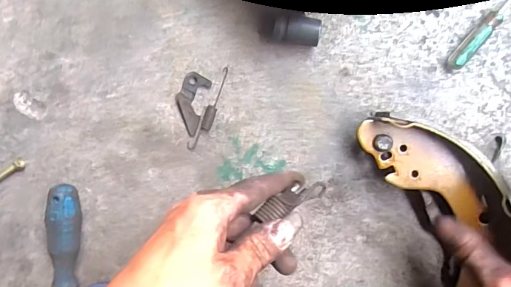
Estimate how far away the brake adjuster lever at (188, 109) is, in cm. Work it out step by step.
Edges: (207, 78), (188, 135)
Actual size ≈ 5.2 cm
Size in pixels = √((207 − 188)² + (135 − 78)²) = 60 px
Focal length ≈ 410 px
Depth = focal length × actual size / size in pixels = 410 × 5.2 / 60 = 35.5 cm
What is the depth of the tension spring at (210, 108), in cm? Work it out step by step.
Edges: (228, 68), (188, 150)
Actual size ≈ 7.9 cm
Size in pixels = √((228 − 188)² + (150 − 68)²) = 91 px
Depth = focal length × actual size / size in pixels = 410 × 7.9 / 91 = 35.6 cm
